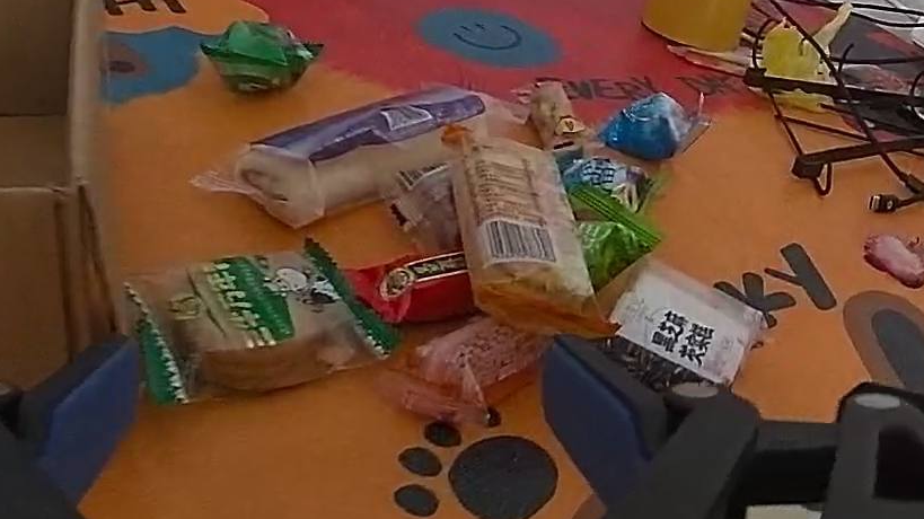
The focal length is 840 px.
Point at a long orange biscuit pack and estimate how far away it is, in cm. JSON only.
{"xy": [520, 242], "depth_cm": 25.8}
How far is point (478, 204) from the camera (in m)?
0.28
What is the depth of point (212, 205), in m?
0.33
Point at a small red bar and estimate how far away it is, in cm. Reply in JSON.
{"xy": [424, 287], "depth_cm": 27.7}
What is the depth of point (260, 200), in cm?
32.3
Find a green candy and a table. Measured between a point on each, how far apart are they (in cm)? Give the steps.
Green candy: pixel (261, 58), depth ~ 38.8 cm
Table: pixel (244, 501), depth ~ 21.5 cm
Gap across the image ~ 13.9 cm
Depth gap = 38.8 - 21.5 = 17.3 cm
Total distance = sqrt(gap across the image**2 + depth gap**2) = sqrt(13.9**2 + 17.3**2) = 22.2 cm
